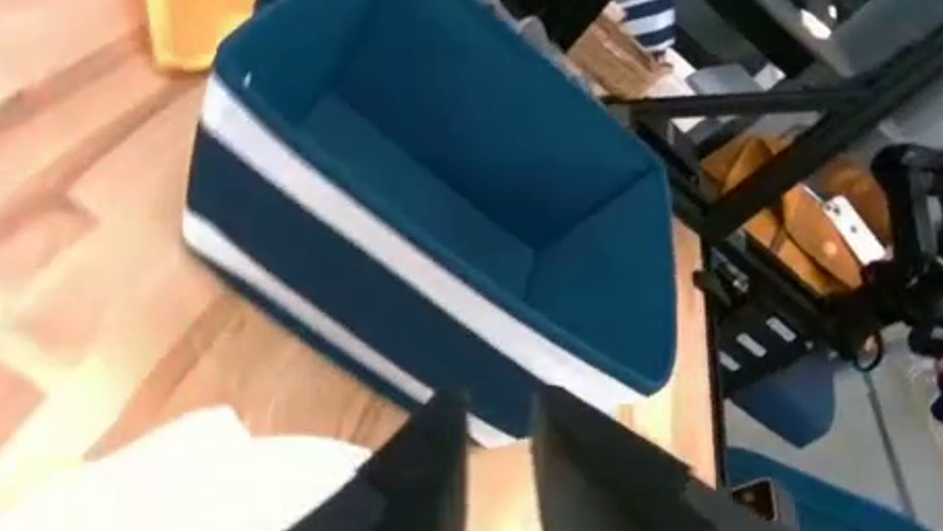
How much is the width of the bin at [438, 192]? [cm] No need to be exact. 26 centimetres.
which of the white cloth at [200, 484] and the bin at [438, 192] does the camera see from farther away The bin.
